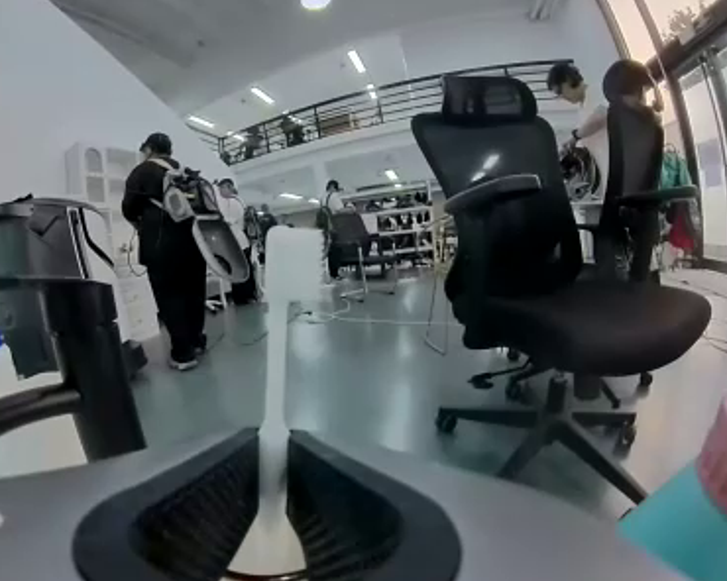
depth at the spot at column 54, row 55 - 1.27 m
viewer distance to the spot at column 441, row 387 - 1.27 m
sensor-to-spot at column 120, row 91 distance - 2.08 m
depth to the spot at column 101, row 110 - 1.87 m
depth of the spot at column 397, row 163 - 5.92 m
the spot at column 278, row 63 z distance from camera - 5.10 m
